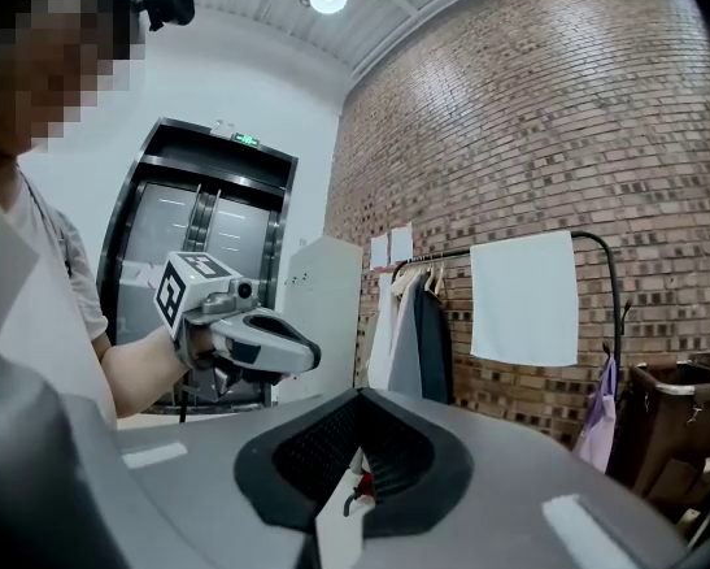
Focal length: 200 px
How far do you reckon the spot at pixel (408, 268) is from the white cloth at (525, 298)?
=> 0.668 m
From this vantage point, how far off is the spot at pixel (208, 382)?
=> 0.177 m
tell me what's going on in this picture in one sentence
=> a person in a white top is holding a gripper device with black and white markers on it, in a room with a brick wall and a rack of clothes.
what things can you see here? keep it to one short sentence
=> a person with a hand-held gripper, a clothes rack with clothes and a white towel, a purple bag, a brown bin, double doors and a brick wall.
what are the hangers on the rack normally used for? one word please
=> hanging
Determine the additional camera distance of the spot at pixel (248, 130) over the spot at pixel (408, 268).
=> 1.025 m
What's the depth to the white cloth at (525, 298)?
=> 0.591 m
